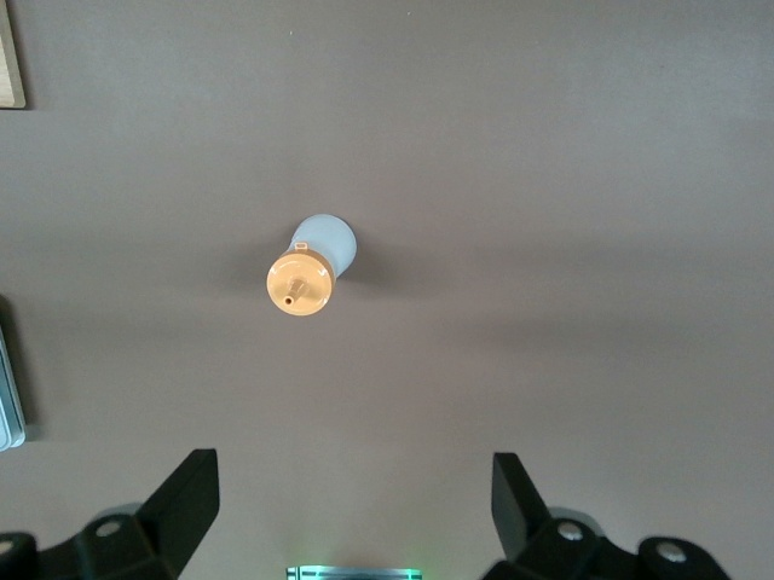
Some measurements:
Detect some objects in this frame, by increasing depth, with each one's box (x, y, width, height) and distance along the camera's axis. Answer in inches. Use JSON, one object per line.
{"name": "light blue plastic container", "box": [289, 214, 68, 64], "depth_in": 17.6}
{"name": "light blue plastic container", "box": [0, 330, 25, 122], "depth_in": 22.4}

